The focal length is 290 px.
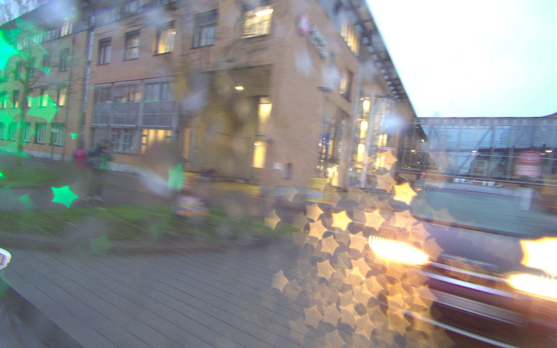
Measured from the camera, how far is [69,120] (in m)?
25.6

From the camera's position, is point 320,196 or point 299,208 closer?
point 320,196

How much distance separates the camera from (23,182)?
32.2 feet

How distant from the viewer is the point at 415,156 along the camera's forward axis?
42458 millimetres

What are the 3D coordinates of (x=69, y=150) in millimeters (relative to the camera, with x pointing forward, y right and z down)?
(25381, -18683, -2700)

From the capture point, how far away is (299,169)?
16.8 metres

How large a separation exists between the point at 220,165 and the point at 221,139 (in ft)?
5.76

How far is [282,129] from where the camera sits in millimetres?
14701

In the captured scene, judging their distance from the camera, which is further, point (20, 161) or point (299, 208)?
point (20, 161)

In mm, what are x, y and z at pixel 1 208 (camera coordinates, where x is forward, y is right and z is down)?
(6378, -6200, 563)

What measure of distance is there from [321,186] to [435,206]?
510 centimetres

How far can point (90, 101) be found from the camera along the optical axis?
78.0 feet

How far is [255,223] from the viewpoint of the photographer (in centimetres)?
737

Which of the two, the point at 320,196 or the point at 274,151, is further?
the point at 274,151

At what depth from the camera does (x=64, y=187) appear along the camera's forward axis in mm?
10255

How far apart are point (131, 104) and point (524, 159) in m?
23.5

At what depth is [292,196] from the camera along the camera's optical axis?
16376mm

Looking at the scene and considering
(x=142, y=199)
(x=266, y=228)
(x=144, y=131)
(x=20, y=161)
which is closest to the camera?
(x=266, y=228)

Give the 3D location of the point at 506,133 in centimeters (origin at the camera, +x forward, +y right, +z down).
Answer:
(1294, 1027, -210)

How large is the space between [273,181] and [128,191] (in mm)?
6518

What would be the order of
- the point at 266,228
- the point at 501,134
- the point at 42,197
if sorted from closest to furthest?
1. the point at 266,228
2. the point at 42,197
3. the point at 501,134

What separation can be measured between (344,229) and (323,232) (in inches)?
36.7

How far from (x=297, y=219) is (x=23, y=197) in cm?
774
